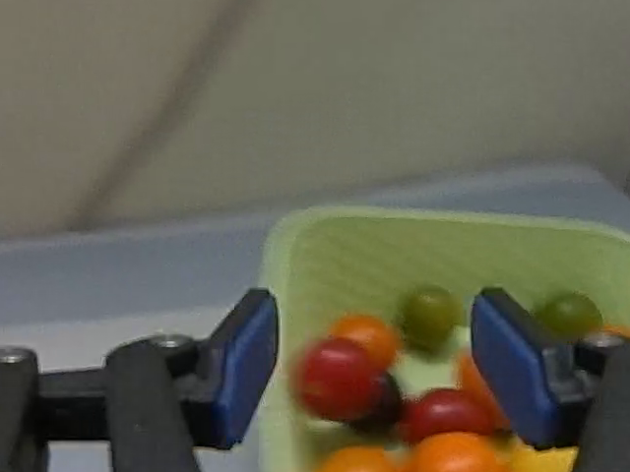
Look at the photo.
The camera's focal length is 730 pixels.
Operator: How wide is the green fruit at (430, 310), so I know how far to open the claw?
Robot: I'd say 0.025 m.
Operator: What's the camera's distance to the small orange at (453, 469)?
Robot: 0.203 m or so.
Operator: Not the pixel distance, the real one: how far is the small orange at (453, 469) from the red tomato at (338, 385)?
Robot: Around 0.051 m, point to point.
